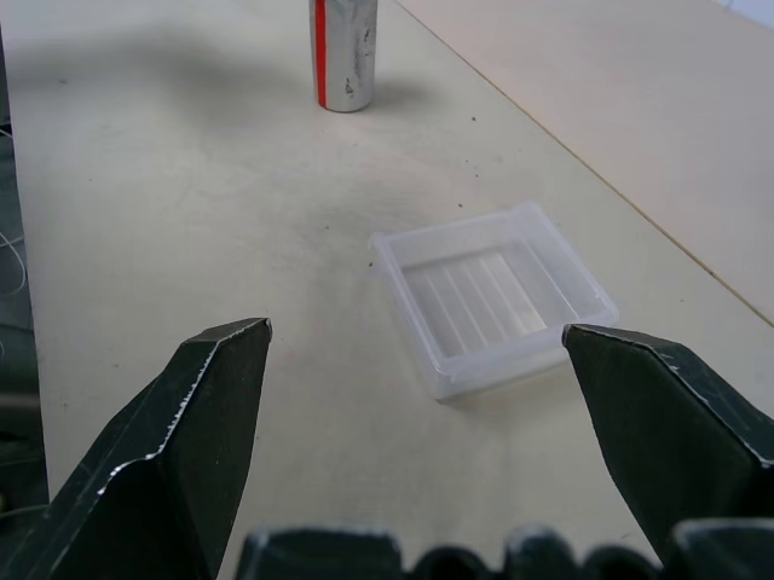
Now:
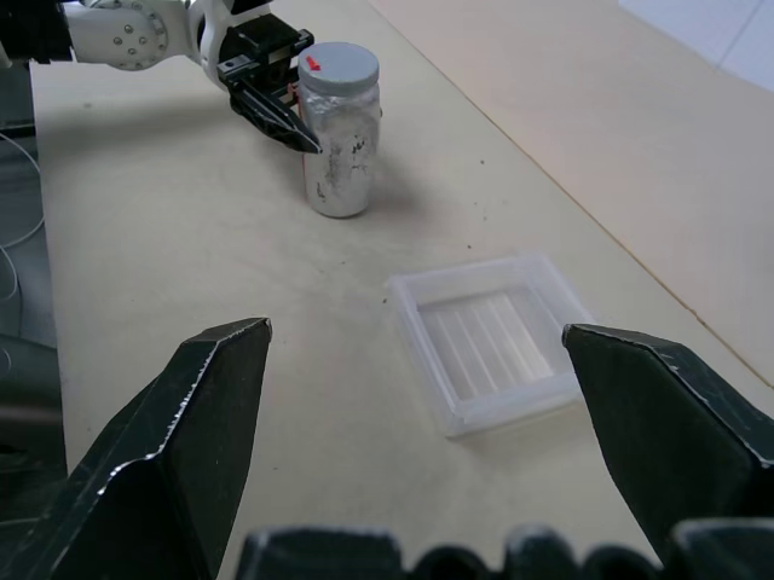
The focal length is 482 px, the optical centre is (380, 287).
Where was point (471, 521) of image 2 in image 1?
[461, 484]
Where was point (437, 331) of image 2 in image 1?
[425, 292]
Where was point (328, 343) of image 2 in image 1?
[311, 309]
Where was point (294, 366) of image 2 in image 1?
[276, 334]
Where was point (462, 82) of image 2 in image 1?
[452, 37]
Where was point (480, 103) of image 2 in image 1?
[471, 57]
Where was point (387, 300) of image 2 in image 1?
[373, 263]
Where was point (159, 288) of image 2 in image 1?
[136, 261]
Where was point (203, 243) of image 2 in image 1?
[182, 214]
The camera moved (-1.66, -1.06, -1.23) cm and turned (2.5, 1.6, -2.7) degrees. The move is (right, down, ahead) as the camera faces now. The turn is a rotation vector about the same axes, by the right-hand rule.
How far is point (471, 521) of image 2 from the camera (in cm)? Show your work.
Same point in image 1: (461, 484)
Lens distortion: small
With the camera's turn undone = (461, 484) rotated by (-2.5, -1.6, 2.7) degrees = (439, 512)
Shift in x = 439 - 471 = -32 px
Pixels from centre = 439 - 380 = 59 px
Depth = (focal length × move right - pixels from centre × move ahead) / shift = (482 × (-1.66) - 59 × (-1.23)) / (-32) = (-800.12 - (-72.57)) / (-32) = -727.55 / (-32) = 22.7 cm
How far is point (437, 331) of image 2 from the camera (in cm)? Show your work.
Same point in image 1: (425, 292)
Lens distortion: small
With the camera's turn undone = (425, 292) rotated by (-2.5, -1.6, 2.7) degrees = (411, 315)
Shift in x = 411 - 437 = -26 px
Pixels from centre = 411 - 380 = 31 px
Depth = (focal length × move right - pixels from centre × move ahead) / shift = (482 × (-1.66) - 31 × (-1.23)) / (-26) = (-800.12 - (-38.13)) / (-26) = -761.99 / (-26) = 29.3 cm
